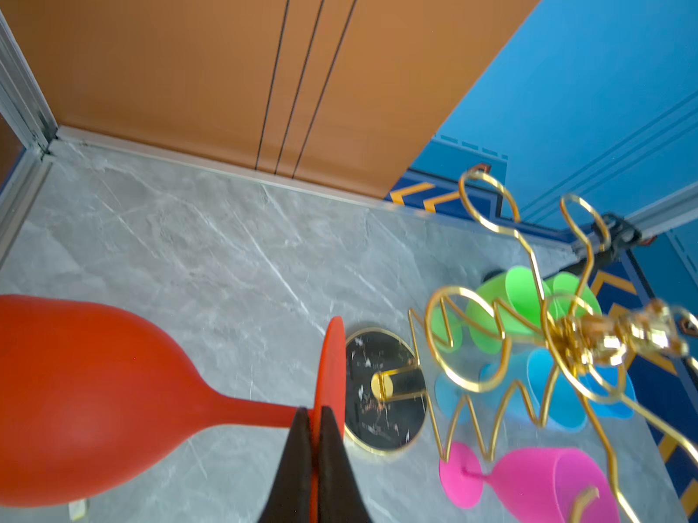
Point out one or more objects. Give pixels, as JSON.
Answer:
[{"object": "red plastic wine glass", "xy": [42, 398]}]

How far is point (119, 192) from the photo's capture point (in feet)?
1.31

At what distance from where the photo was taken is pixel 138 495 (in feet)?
0.95

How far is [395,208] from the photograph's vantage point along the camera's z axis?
63.2 cm

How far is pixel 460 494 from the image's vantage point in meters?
0.44

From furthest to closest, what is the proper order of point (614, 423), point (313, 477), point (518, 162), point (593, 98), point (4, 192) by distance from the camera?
point (614, 423) > point (518, 162) > point (593, 98) > point (4, 192) > point (313, 477)

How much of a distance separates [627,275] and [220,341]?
929 millimetres

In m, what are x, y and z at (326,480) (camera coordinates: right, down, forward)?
(-0.005, 0.045, 0.066)

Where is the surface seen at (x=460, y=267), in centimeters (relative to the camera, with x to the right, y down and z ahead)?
(22.2, 1.1, 63.1)

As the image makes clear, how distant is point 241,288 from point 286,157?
0.24 metres

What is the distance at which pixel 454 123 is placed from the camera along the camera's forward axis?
1.641 feet

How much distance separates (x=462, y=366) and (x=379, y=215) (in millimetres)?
296

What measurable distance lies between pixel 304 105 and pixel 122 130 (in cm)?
31.1

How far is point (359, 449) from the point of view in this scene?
40.8 centimetres

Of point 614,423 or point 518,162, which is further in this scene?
point 614,423

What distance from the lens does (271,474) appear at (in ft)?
1.16

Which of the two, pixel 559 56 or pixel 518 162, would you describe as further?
pixel 518 162

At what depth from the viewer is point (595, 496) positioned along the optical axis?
34.2 centimetres
